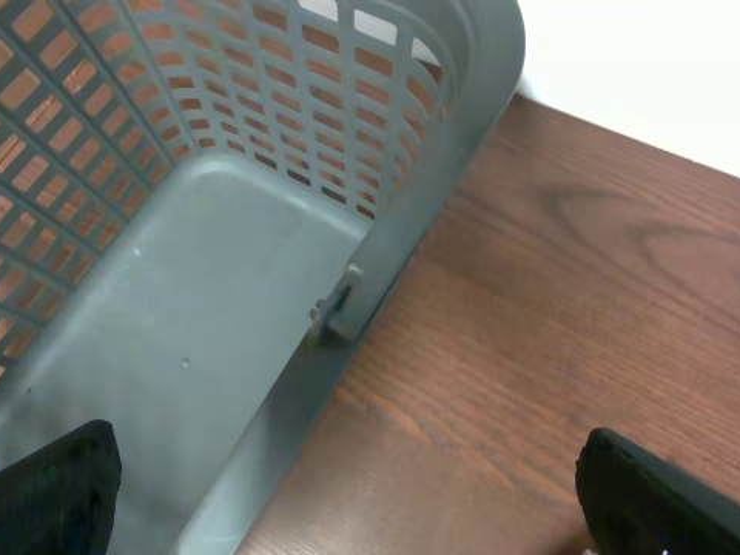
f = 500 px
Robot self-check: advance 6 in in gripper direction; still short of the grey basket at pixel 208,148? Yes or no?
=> Yes.
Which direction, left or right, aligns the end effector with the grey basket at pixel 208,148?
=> Left.
